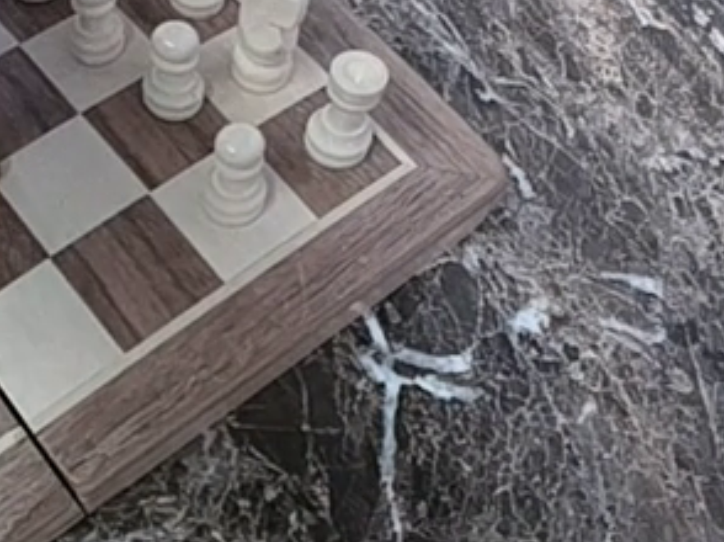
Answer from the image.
farther of pixel x=350, y=218 and pixel x=607, y=321:
Pixel x=607, y=321.
pixel x=604, y=62 compared to pixel x=20, y=262, nearer:
Pixel x=20, y=262.
farther target (pixel x=178, y=457, pixel x=695, y=491):
Pixel x=695, y=491.
pixel x=368, y=173 depth value:
22 centimetres.
distance between pixel x=604, y=62 and pixel x=368, y=173:
13 centimetres.
